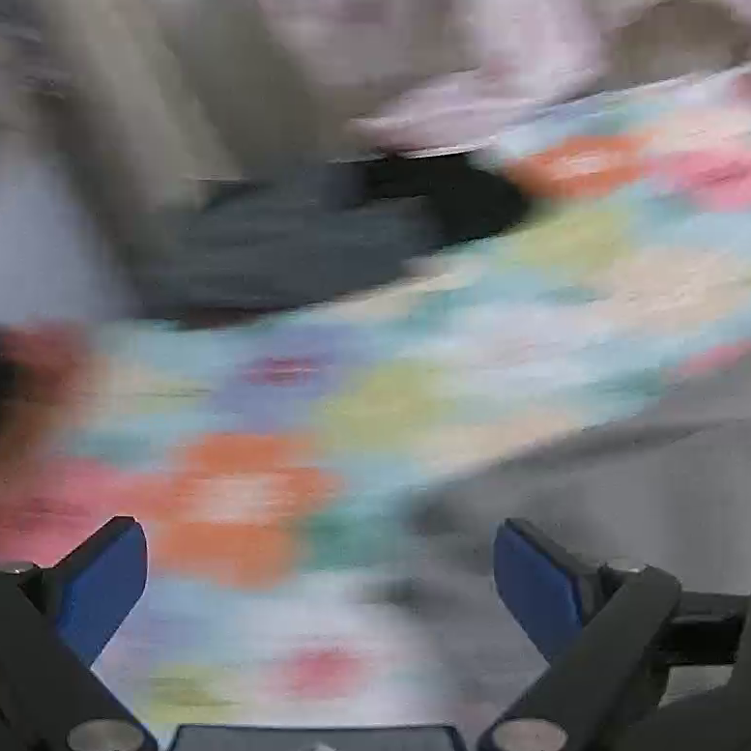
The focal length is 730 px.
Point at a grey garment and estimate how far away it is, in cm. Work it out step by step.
Location: (268, 245)
Opposite edges: (152, 271), (424, 210)
Span in the image = sqrt((424 - 152)**2 + (271 - 210)**2) = 279 px
True span ~ 33.3 cm
Depth = focal length * true span / span in the image = 730 * 33.3 / 279 = 87.1 cm
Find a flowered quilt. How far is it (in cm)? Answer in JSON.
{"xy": [698, 219], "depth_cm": 64.7}
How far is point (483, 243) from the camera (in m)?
0.745
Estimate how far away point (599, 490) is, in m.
0.421
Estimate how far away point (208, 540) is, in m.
0.535
